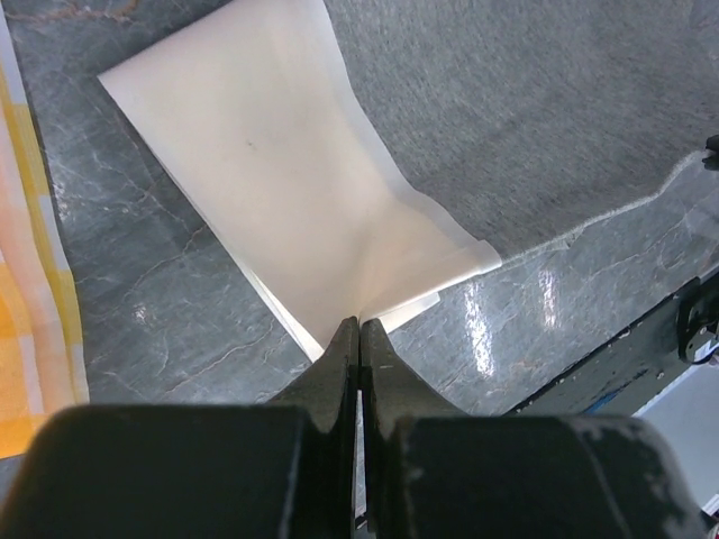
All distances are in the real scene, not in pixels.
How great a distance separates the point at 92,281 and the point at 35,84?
2.55 inches

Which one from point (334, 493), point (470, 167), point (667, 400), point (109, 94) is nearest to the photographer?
point (334, 493)

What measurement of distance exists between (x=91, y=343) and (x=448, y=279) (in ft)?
0.440

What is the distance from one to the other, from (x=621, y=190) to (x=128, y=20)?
0.586ft

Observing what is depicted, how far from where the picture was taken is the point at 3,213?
0.131 meters

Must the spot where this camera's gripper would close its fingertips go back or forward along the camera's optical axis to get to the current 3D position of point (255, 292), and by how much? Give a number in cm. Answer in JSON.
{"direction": "forward", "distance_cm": 3.9}

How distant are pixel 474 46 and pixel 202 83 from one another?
4.42 inches

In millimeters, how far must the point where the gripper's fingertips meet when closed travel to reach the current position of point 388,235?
40

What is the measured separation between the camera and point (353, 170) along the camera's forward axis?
0.177 metres

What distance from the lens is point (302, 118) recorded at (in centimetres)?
16.4

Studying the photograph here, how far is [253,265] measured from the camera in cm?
16.6

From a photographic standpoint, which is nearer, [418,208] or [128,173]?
[128,173]

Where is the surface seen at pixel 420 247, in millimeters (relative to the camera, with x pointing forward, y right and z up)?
(162, 20, 9)

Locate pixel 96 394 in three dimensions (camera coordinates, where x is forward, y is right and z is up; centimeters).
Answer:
(17.2, -10.6, -4.9)

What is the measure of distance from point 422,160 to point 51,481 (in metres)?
0.172

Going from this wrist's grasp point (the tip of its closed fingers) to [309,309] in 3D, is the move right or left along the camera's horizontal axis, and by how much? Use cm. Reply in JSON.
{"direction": "left", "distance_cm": 1.9}

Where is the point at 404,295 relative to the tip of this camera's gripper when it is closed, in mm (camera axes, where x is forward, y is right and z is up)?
(1, 15, 10)

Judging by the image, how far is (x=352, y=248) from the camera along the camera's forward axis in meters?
0.170

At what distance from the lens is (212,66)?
0.473 feet

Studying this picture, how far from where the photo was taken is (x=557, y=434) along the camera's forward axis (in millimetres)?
33

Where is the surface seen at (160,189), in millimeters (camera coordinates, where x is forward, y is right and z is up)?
(156, -73, 29)

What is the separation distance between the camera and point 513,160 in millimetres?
182

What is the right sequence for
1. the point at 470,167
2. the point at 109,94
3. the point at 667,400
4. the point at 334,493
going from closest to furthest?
the point at 334,493
the point at 109,94
the point at 470,167
the point at 667,400

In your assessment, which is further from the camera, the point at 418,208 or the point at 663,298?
the point at 663,298

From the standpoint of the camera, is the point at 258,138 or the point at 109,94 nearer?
the point at 109,94

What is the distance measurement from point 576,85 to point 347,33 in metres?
0.109

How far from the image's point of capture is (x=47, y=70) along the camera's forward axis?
0.129 m
